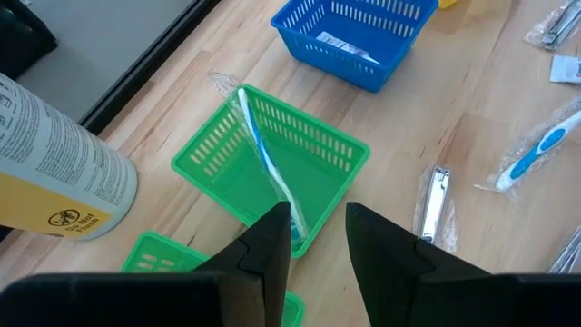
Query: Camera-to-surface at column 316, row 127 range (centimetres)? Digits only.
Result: 27.1
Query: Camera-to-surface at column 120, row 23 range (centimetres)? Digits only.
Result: 186.8
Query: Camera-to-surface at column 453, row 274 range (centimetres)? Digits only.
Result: 5.7
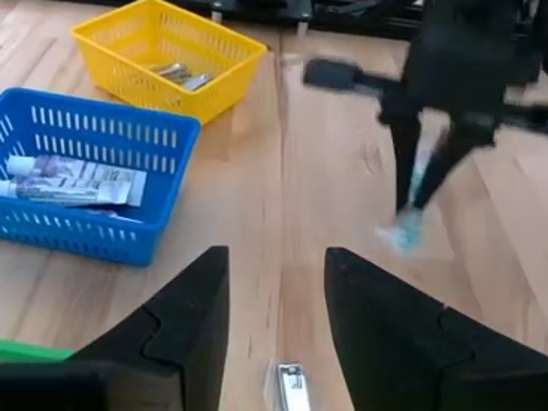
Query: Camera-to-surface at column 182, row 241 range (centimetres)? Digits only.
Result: 34.8
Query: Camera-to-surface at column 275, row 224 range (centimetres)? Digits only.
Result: 37.4
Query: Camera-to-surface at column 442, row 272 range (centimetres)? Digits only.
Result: 36.7
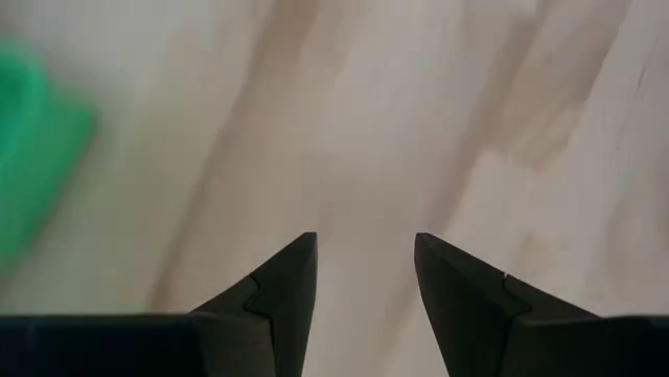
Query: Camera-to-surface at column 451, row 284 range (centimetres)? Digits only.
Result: 7.9
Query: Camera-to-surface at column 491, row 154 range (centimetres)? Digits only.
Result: 19.6
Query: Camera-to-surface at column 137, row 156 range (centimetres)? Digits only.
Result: 17.9
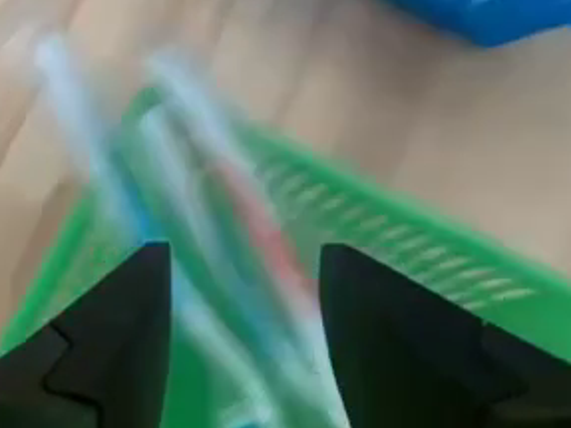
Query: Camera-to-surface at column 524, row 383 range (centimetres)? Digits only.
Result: 6.6
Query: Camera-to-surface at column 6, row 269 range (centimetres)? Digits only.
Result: 22.3
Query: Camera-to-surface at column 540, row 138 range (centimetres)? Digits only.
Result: 27.0
